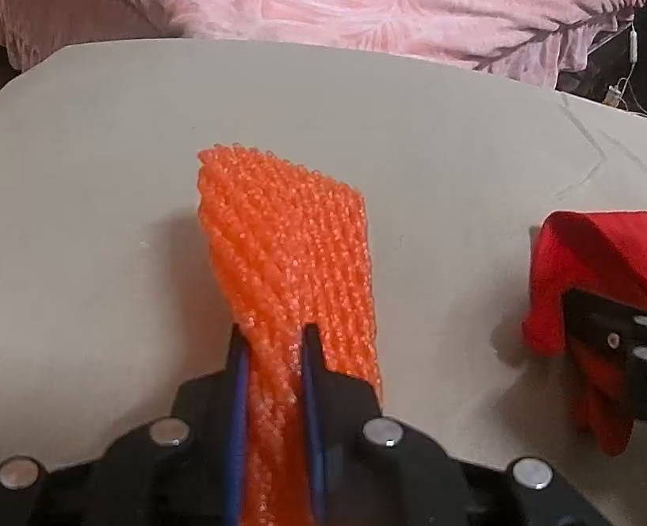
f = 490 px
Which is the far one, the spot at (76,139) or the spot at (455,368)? spot at (76,139)
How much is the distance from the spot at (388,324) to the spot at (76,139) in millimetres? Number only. 193
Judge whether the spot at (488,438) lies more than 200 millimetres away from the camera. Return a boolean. False
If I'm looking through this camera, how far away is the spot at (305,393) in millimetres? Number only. 99
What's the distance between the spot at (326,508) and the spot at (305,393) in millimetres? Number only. 31
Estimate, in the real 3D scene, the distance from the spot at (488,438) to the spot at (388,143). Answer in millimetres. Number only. 166
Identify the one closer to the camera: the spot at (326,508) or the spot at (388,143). spot at (326,508)
